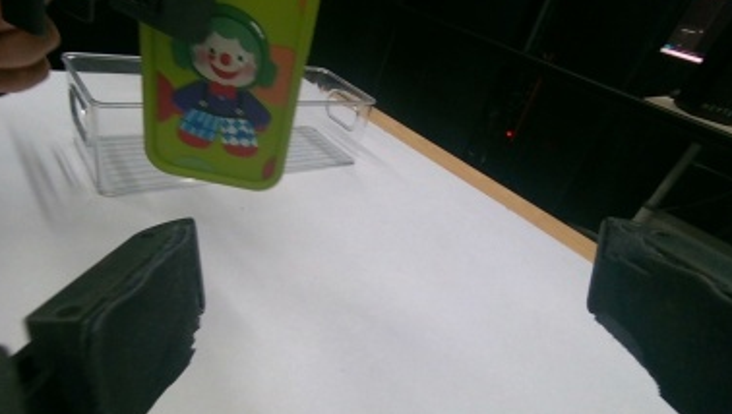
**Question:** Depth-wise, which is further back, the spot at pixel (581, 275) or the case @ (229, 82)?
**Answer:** the spot at pixel (581, 275)

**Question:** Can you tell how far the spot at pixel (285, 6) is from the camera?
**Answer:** about 182 millimetres

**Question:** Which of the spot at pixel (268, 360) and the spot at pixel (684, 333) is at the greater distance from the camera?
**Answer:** the spot at pixel (268, 360)

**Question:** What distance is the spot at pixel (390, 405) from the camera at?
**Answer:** about 228 millimetres

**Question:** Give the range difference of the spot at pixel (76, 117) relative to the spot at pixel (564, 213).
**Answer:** about -1446 millimetres

